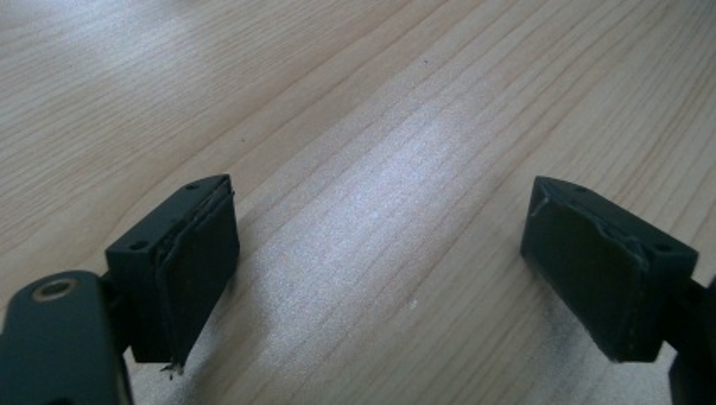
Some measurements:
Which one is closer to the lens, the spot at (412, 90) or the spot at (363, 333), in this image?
the spot at (363, 333)

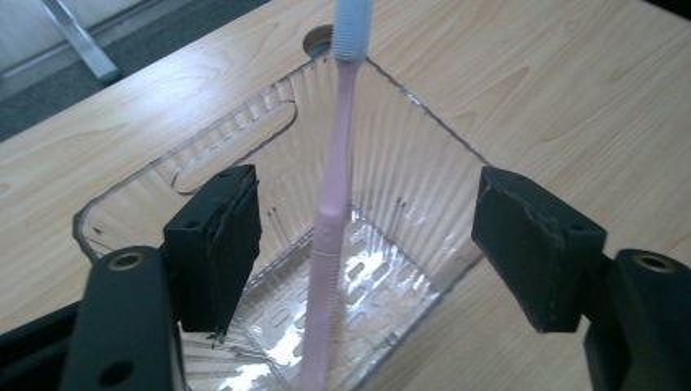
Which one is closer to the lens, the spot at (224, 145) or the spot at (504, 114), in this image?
the spot at (224, 145)

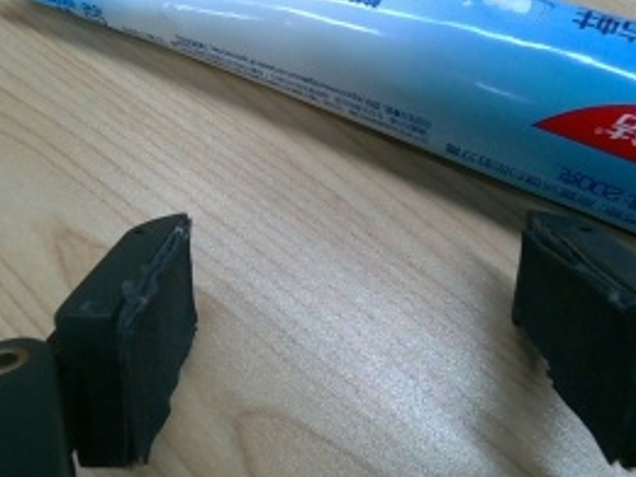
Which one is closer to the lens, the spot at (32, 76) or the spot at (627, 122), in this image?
the spot at (627, 122)

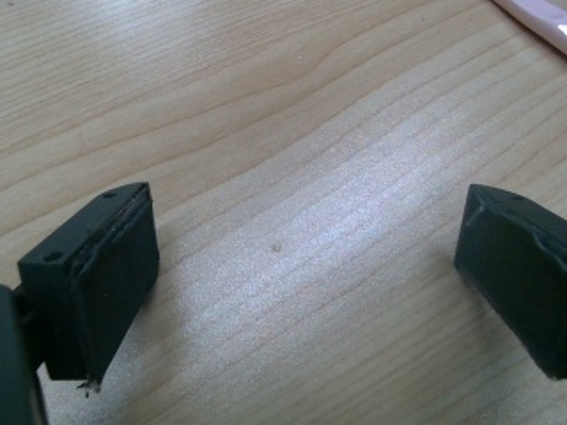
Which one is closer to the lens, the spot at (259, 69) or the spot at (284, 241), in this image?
the spot at (284, 241)

